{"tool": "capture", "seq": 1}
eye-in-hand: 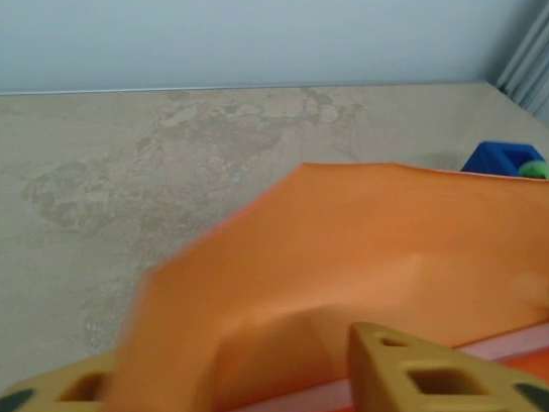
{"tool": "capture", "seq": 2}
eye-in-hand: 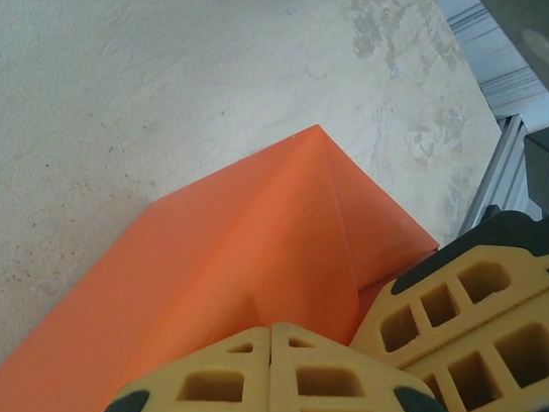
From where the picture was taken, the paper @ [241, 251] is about 100 mm away.
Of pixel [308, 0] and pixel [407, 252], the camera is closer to pixel [407, 252].
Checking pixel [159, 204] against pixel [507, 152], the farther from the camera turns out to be pixel [507, 152].
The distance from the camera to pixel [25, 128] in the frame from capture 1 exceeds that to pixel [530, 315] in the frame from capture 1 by 239 mm.
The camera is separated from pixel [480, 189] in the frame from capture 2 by 515 mm.
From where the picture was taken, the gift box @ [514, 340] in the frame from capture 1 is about 120 mm away.
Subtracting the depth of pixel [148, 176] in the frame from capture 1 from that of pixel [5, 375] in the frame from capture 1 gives -130 mm.
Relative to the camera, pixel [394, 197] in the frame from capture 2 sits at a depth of 393 mm.
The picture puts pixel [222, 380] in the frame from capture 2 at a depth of 73 mm.
